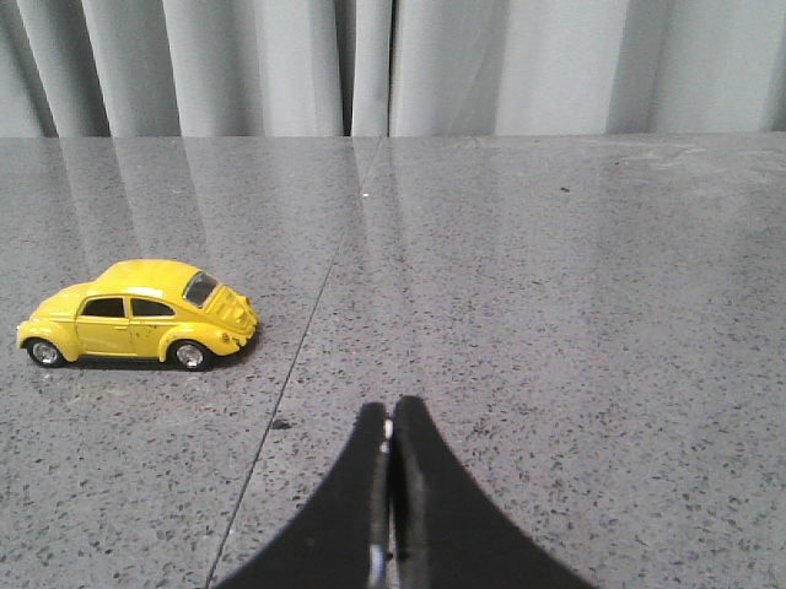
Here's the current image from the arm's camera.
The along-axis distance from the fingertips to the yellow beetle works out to 150 millimeters.
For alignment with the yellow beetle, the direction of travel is left.
